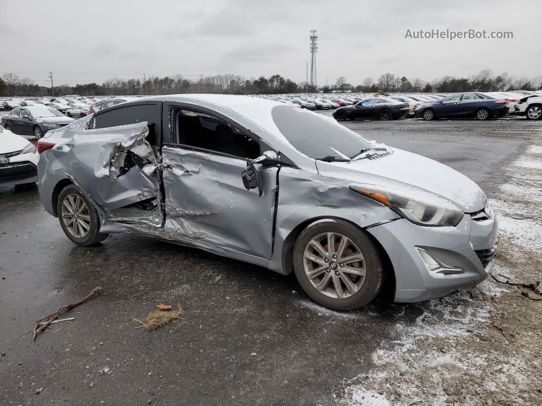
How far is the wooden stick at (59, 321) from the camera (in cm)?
304.9
